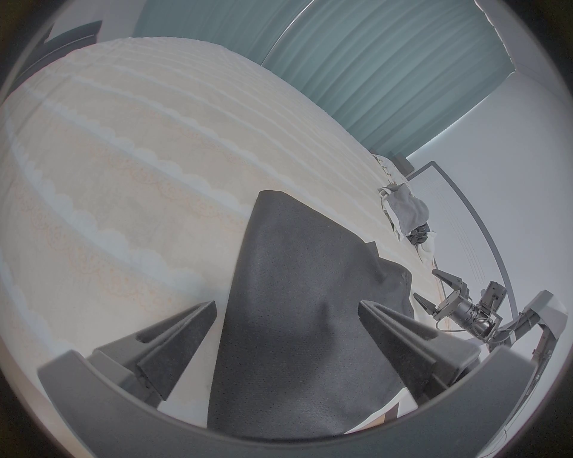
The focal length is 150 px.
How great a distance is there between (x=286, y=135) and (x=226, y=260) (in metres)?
0.264

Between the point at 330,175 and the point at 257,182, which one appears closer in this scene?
the point at 257,182

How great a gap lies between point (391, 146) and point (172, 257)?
1994 mm

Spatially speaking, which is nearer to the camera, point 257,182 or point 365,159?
point 257,182

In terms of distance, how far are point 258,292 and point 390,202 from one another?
53.1cm

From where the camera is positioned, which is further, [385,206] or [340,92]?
[340,92]

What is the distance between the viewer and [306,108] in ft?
1.819

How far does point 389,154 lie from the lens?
1.441 meters

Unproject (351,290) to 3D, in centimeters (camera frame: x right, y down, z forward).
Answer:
(7.2, 6.7, 15.5)

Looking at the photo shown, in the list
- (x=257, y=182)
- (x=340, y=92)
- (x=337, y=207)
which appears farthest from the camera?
(x=340, y=92)

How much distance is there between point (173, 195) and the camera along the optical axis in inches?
4.09

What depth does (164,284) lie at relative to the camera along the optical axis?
77 millimetres

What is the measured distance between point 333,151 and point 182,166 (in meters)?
0.409

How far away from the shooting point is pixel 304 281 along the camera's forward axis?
12.3cm

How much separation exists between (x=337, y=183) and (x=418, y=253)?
606 mm

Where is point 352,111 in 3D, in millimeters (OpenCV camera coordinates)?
(618, -1087, 1153)

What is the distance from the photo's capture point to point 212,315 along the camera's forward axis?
83 mm

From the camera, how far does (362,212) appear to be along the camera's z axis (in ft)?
1.026

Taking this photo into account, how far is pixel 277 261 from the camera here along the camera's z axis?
0.386 ft

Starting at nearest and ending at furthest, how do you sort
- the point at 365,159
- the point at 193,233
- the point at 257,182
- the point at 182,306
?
the point at 182,306 → the point at 193,233 → the point at 257,182 → the point at 365,159

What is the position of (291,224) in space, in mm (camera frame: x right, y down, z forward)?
(5, -4, 141)

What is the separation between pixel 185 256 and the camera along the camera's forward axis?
0.304ft

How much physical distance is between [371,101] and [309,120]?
1.219 m
